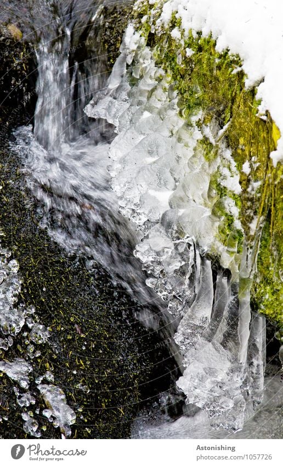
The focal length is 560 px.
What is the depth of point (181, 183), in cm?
93.3
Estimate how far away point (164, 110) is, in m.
0.964
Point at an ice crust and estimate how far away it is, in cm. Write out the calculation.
Pixel: (184, 233)
Opposite edges: (128, 28), (239, 427)
Size in the image = √((239 - 128)² + (427 - 28)²) = 414 px
Real size ≈ 70.0 cm
Depth = focal length · real size / size in the image = 560 · 70.0 / 414 = 94.7 cm
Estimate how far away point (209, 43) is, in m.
0.881
